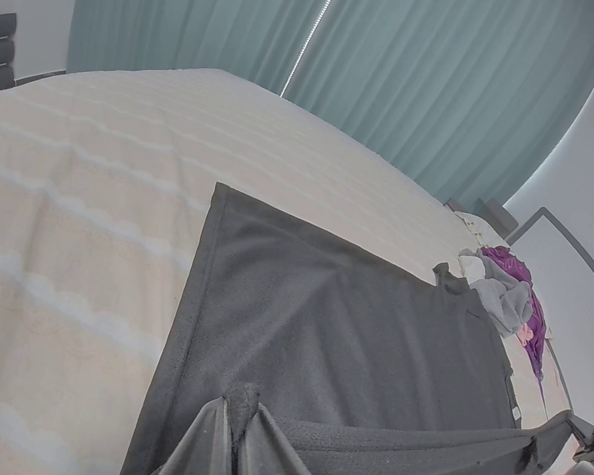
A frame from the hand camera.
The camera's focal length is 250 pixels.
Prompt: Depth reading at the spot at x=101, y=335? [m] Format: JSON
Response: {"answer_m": 0.108}

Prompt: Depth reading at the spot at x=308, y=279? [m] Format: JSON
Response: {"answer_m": 0.245}

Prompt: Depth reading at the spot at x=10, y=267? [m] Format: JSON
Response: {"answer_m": 0.092}

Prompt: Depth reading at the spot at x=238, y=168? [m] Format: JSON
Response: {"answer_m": 0.350}

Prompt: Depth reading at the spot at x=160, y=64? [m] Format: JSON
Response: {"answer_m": 1.369}

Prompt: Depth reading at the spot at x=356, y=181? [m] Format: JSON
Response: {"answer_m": 0.628}

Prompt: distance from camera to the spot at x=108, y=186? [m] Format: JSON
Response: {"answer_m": 0.193}

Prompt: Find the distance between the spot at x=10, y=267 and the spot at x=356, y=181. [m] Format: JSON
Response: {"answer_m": 0.645}

